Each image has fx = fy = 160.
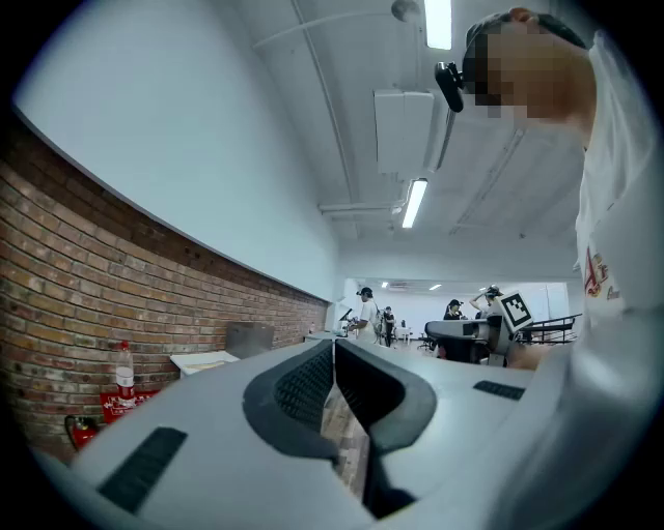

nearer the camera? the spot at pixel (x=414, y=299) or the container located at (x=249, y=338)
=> the container located at (x=249, y=338)
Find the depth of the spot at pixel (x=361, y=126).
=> 1.52 m
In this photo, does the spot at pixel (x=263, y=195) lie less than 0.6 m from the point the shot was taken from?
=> no
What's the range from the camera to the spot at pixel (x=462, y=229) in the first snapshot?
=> 3.33 m
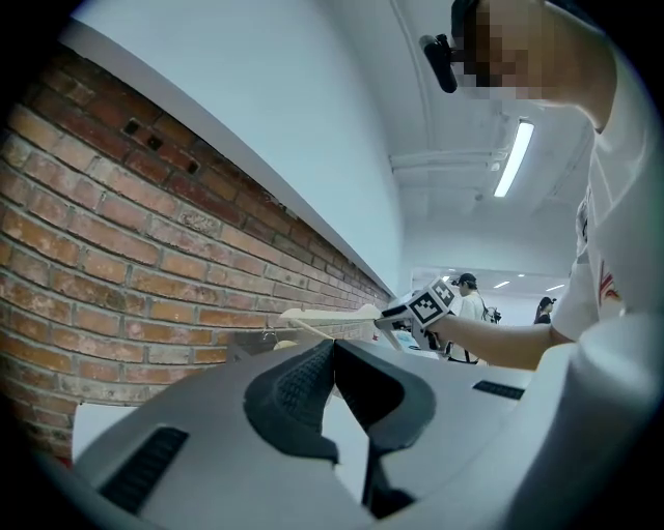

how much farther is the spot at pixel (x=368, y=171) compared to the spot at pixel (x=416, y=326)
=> 0.64 m
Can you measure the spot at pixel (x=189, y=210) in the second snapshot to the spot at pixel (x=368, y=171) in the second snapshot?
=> 1.03 m
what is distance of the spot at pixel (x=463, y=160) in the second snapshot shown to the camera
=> 1.22 m
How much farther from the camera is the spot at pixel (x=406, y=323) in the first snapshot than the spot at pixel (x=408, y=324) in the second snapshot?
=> 4.30 m
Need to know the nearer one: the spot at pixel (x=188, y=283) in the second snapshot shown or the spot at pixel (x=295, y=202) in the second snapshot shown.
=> the spot at pixel (x=188, y=283) in the second snapshot shown
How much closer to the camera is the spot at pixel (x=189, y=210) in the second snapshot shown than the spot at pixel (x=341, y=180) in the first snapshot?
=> 2.00 m
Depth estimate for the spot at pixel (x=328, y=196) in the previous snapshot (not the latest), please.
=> 2.65 m
